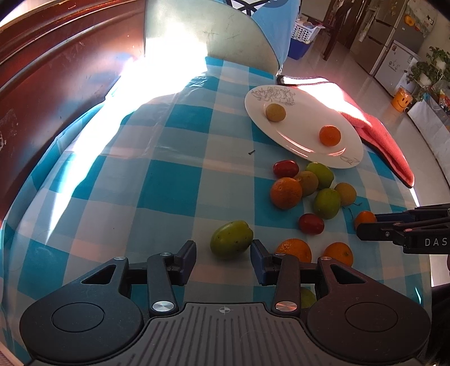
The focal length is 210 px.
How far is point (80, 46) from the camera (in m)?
0.17
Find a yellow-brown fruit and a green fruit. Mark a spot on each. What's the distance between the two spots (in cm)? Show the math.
Yellow-brown fruit: at (276, 112), depth ≈ 27.5 cm
Green fruit: at (231, 239), depth ≈ 15.3 cm
Difference across the image ≈ 16.4 cm
Depth difference = 27.5 - 15.3 = 12.2 cm
Total distance = √(difference across the image² + depth difference²) = √(16.4² + 12.2²) = 20.4 cm
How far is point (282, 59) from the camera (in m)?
0.40
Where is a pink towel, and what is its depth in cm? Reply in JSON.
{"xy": [385, 138], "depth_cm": 30.2}
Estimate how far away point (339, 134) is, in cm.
27.0
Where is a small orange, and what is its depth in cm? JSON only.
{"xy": [330, 136], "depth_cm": 26.9}
